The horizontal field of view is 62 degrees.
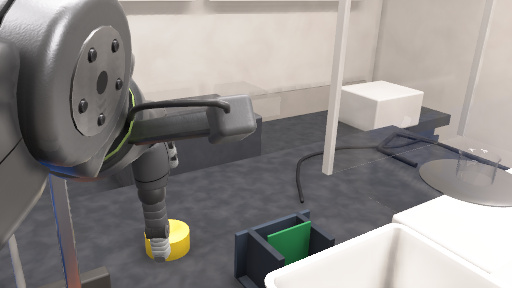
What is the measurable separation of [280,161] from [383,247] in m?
0.72

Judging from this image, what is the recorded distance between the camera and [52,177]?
1.958ft

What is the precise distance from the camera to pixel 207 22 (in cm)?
274.6

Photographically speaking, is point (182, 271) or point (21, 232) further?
point (21, 232)

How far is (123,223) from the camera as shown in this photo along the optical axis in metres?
1.07

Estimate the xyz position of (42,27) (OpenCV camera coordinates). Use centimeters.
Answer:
(-6.3, -3.4, 12.4)

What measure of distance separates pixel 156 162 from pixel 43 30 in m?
0.16

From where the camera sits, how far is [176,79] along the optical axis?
2756 millimetres

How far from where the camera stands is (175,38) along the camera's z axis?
2662mm

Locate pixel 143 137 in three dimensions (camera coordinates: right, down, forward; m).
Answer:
(-0.056, -0.003, 0.211)

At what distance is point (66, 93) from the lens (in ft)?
0.44

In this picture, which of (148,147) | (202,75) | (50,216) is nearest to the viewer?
(148,147)

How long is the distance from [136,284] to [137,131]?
0.74m

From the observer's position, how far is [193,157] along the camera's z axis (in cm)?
144.3

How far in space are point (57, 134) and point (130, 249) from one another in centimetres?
90.4

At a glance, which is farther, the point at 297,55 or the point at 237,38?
the point at 297,55

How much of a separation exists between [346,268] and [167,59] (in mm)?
2209

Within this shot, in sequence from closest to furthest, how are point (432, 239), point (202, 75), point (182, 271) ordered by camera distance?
1. point (432, 239)
2. point (182, 271)
3. point (202, 75)

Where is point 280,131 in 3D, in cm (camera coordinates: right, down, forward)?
(11.8, -6.0, 204.5)

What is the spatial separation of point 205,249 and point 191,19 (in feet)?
6.58

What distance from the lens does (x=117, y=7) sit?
15.6cm

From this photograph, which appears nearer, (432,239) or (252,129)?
(252,129)

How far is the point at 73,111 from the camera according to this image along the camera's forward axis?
0.460 ft
